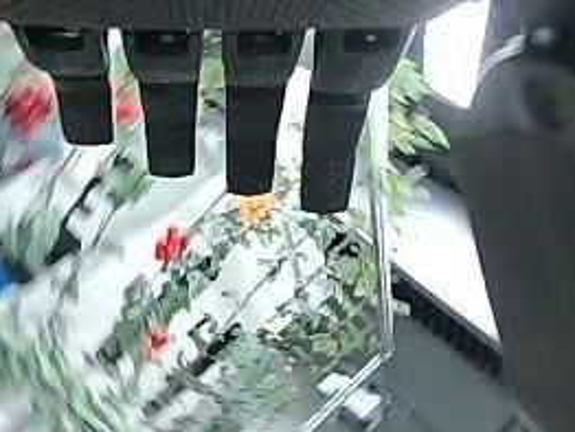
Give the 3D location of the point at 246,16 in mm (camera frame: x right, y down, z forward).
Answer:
(-5, -23, 77)

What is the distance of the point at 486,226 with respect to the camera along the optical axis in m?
0.097

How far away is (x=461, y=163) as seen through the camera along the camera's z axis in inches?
3.81

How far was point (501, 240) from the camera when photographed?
0.096 m

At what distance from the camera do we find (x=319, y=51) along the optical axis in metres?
0.105

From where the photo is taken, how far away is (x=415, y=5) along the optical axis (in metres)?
0.075

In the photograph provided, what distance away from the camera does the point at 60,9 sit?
0.075 metres

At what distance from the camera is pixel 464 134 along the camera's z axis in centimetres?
9.4

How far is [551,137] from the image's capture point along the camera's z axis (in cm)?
7.9

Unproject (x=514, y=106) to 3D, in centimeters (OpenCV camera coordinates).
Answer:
(2.6, -1.3, 8.2)

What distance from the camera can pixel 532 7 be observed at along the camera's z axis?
7.4 centimetres
